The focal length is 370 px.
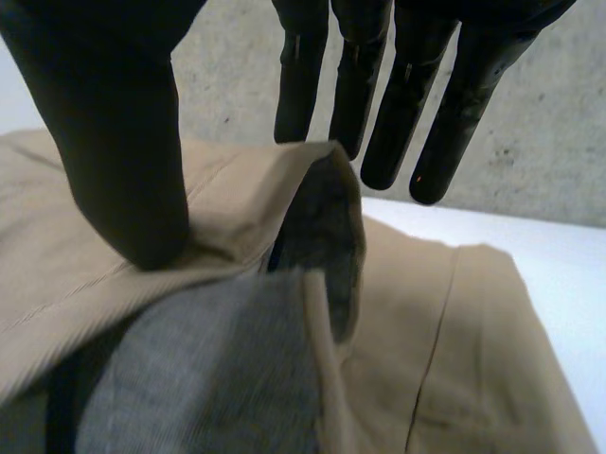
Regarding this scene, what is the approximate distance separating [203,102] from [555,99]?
0.51m

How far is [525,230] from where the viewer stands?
16.24 inches

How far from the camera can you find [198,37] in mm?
614

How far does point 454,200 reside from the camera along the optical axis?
1.579ft

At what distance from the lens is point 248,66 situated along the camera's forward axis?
1.910ft

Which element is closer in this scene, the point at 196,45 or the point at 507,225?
the point at 507,225

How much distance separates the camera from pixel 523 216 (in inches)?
17.60

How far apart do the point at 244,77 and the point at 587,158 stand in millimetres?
472

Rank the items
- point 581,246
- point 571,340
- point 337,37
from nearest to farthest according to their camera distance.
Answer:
point 571,340 → point 581,246 → point 337,37

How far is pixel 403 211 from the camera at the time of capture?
470 mm

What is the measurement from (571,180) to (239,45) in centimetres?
49.2

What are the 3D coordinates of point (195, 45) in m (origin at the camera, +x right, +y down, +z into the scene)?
(-0.174, -0.298, 0.620)

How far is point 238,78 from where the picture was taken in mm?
596

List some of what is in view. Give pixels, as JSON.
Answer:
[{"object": "tan cloth", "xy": [445, 340]}]

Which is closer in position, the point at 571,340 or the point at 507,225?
the point at 571,340

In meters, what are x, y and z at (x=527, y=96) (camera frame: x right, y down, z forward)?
(0.260, -0.146, 0.421)

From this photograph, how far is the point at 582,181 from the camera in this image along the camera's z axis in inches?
16.31

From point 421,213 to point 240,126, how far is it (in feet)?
1.08
